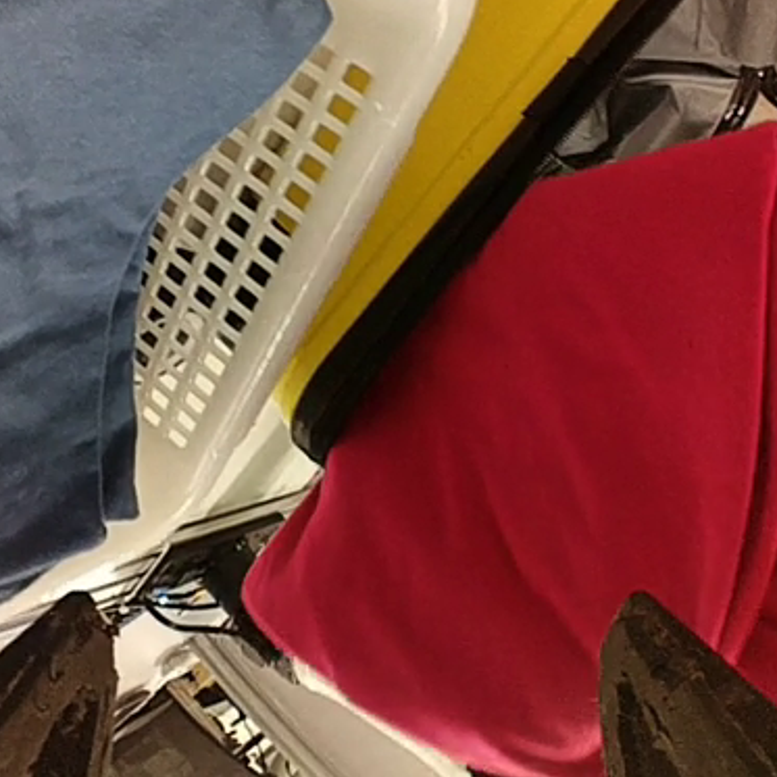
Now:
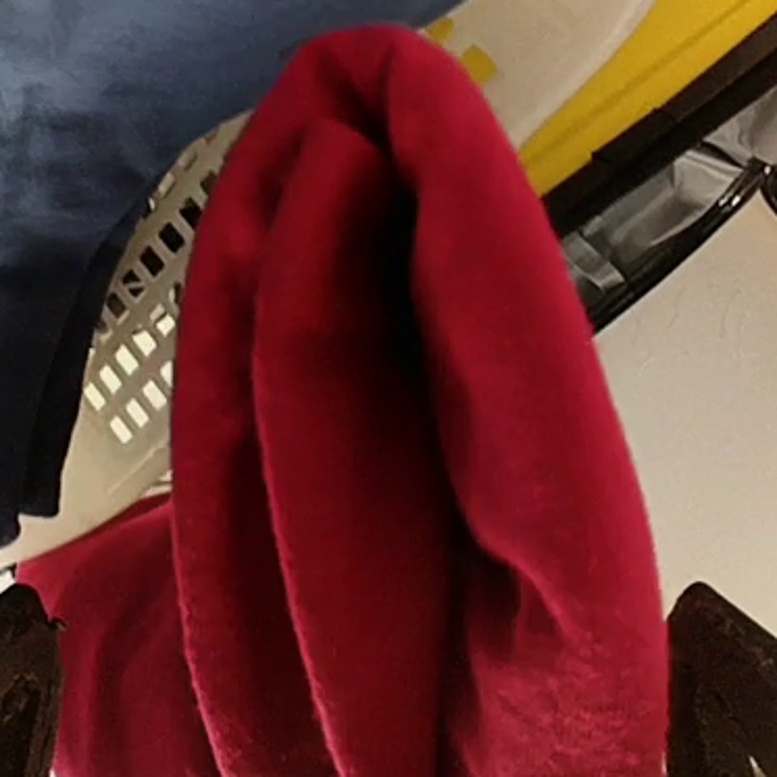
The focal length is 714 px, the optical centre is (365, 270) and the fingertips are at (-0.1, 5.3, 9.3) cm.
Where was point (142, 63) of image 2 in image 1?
[96, 155]
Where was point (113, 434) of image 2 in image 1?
[172, 443]
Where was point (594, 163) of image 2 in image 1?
[525, 122]
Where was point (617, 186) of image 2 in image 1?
[548, 137]
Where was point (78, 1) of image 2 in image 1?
[26, 132]
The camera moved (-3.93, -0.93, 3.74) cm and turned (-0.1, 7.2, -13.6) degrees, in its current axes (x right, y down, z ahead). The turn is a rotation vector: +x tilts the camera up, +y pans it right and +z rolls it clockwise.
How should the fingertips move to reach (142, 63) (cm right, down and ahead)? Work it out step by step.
Match in image 1: (96, 155)
Lens distortion: large, but it mostly cancels out here
With the camera's turn undone = (96, 155) rotated by (0.1, -7.2, 13.6) degrees = (26, 73)
Disparity in x = 26 − 142 = -116 px
Pixels from centre = 26 − 365 = -339 px
Depth = (focal length × move right − pixels from centre × move ahead) / disparity = (714 × (-3.93) − (-339) × 3.74) / (-116) = (-2806.02 − (-1267.86)) / (-116) = -1538.16 / (-116) = 13.3 cm
Right of the camera ≈ -4.4 cm
Down from the camera ≈ -4.1 cm
From the fingertips = (right, down, depth) − fingertips = (-4.4, -4.1, 13.3) − (-0.1, 5.3, 9.3) = (-4.3, -9.4, 4.0) cm
Is that point where the fingertips would close? no
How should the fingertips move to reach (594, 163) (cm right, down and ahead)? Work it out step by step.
Match in image 1: (525, 122)
Lens distortion: small
With the camera's turn undone = (525, 122) rotated by (0.1, -7.2, 13.6) degrees = (463, 154)
Disparity in x = 463 − 594 = -131 px
Pixels from centre = 463 − 365 = 98 px
Depth = (focal length × move right − pixels from centre × move ahead) / disparity = (714 × (-3.93) − 98 × 3.74) / (-131) = (-2806.02 − 366.52) / (-131) = -3172.54 / (-131) = 24.2 cm
Right of the camera ≈ 8.1 cm
Down from the camera ≈ -3.8 cm
From the fingertips = (right, down, depth) − fingertips = (8.1, -3.8, 24.2) − (-0.1, 5.3, 9.3) = (8.2, -9.1, 14.9) cm
Is that point where the fingertips would close? no
